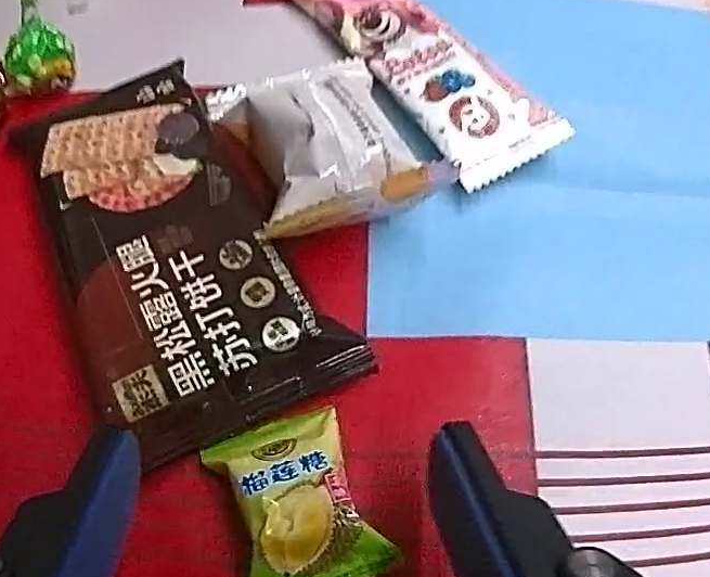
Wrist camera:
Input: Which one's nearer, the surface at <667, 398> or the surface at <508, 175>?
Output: The surface at <667, 398>.
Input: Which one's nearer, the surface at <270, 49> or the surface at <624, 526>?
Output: The surface at <624, 526>.
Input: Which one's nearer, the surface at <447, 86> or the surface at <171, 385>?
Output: The surface at <171, 385>.
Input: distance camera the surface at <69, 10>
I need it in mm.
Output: Approximately 235 millimetres.
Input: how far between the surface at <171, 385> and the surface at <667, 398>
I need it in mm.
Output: Approximately 119 millimetres.
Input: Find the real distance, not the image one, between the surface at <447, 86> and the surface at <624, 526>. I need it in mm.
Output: Approximately 130 millimetres.
